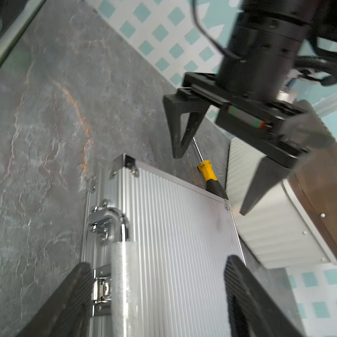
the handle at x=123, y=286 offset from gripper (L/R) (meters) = 0.021 left
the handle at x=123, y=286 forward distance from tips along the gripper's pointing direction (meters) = 0.030
